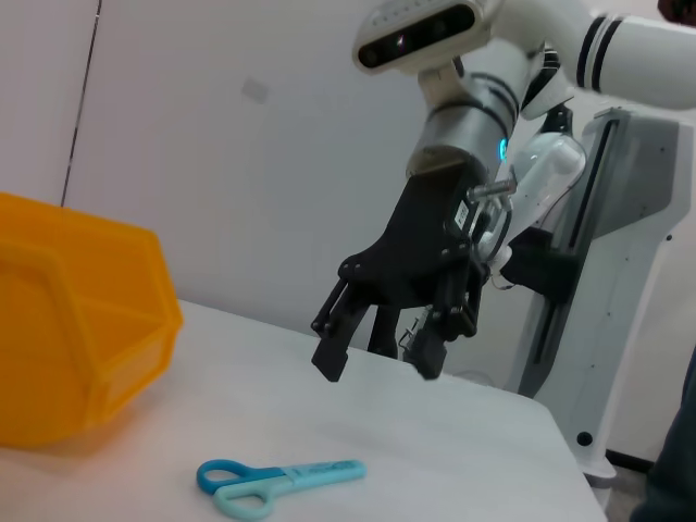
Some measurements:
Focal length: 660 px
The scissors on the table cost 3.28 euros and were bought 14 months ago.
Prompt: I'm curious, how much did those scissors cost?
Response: The scissors cost 3.28 euros.

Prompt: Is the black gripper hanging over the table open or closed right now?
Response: The gripper is open, with its fingers spread apart.

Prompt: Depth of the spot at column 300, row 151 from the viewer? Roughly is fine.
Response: 78 cm

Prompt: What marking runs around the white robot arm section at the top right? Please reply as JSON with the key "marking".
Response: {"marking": "dark bands"}

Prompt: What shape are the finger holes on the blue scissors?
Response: Rounded oval loops

